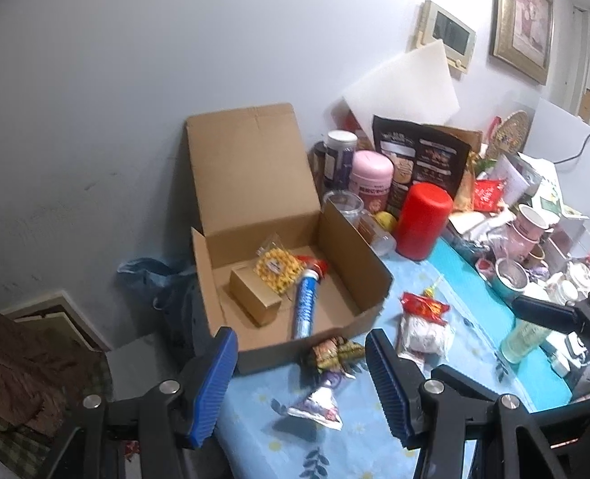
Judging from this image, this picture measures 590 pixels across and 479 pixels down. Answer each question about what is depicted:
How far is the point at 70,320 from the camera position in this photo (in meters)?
0.622

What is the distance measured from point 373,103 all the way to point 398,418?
0.659 m

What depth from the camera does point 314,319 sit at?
45.4cm

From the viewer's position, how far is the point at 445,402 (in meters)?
0.063

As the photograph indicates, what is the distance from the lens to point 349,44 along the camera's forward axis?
496mm

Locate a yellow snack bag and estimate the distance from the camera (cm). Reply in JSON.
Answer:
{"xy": [275, 265], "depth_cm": 49.2}

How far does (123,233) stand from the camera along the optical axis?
582mm

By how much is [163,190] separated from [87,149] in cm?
20.6

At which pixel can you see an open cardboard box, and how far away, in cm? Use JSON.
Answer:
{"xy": [347, 244], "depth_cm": 48.3}

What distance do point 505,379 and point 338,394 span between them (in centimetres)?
31.5

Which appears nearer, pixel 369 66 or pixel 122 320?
pixel 369 66

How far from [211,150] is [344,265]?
33.2 centimetres

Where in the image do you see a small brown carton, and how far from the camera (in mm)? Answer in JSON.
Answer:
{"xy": [255, 301], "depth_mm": 429}

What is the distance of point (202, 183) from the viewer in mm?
483

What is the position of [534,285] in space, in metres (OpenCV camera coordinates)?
(0.546, 0.092, 0.446)

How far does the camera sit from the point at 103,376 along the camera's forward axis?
1.913 feet

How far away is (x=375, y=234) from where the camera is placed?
1.806ft

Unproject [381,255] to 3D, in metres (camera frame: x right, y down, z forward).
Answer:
(0.187, 0.032, 0.577)

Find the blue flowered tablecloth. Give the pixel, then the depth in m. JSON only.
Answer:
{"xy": [345, 474], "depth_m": 0.257}

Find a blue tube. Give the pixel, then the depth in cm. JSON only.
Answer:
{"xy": [304, 305], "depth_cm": 44.4}

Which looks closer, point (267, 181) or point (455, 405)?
point (455, 405)
